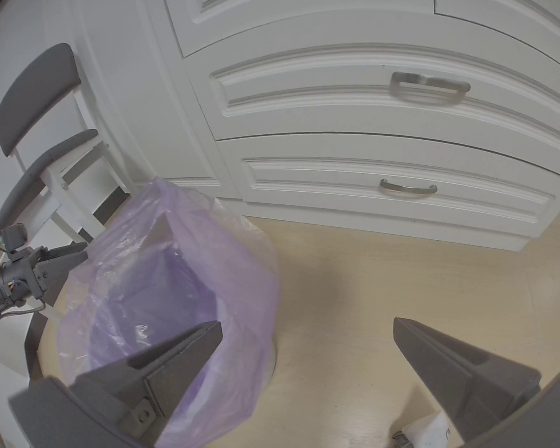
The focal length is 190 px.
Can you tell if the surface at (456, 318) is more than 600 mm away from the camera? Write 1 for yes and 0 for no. 0
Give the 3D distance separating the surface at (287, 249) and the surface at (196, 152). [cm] 34.1 cm
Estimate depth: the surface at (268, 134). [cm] 33.8 cm
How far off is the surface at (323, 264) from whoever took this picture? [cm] 42.3 cm
